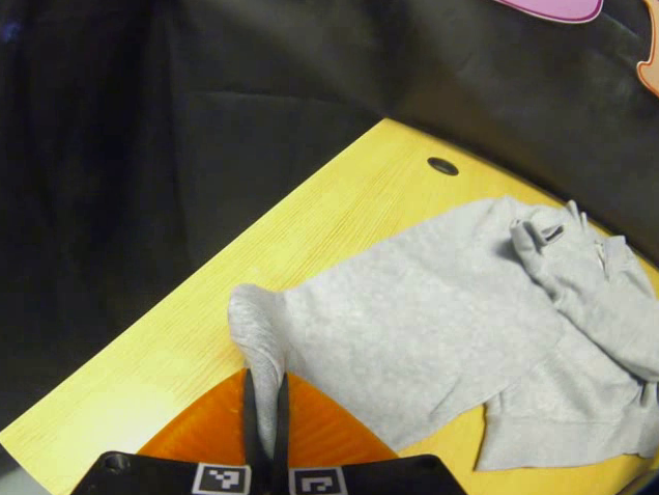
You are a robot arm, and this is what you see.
Find the depth of the spot at pixel <182, 115>. -> Roughly 543 millimeters.
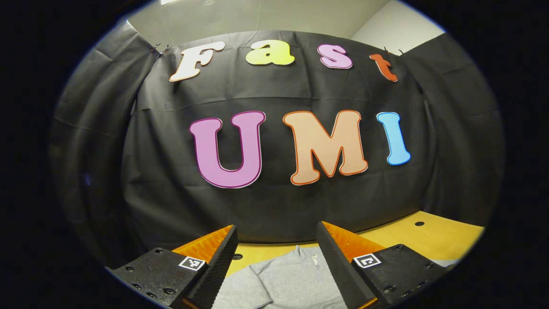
Find the depth of the spot at pixel <246, 86>. -> Roughly 603 millimeters.
